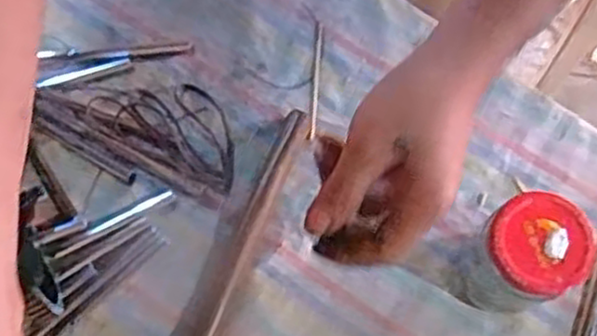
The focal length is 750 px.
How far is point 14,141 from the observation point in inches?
13.83

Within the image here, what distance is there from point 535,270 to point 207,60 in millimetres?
294

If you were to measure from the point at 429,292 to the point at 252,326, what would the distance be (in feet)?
0.428

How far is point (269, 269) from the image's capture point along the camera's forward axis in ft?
1.768

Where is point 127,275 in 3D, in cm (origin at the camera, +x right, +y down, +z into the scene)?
(-12.1, 7.7, 52.5)

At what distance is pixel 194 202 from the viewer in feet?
1.802

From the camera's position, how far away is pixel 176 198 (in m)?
0.545

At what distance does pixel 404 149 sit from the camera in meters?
0.398

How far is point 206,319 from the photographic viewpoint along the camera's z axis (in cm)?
51.9

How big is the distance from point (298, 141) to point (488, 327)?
0.194m

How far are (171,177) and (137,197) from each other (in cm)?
3.0

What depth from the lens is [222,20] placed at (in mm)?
602

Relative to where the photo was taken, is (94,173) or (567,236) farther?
(94,173)

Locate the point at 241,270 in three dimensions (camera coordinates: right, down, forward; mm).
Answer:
(-41, 73, 531)

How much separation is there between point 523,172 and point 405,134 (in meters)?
0.222

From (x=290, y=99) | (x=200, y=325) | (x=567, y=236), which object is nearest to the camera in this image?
(x=567, y=236)

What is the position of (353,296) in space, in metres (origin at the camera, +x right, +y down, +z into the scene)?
(0.040, 0.093, 0.538)

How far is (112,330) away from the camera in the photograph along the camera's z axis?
510 mm

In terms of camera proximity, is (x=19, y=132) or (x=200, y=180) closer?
(x=19, y=132)

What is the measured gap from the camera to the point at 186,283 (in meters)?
0.530

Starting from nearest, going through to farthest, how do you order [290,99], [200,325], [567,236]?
[567,236], [200,325], [290,99]

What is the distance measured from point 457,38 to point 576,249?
15.9 centimetres

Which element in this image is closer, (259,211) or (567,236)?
(567,236)
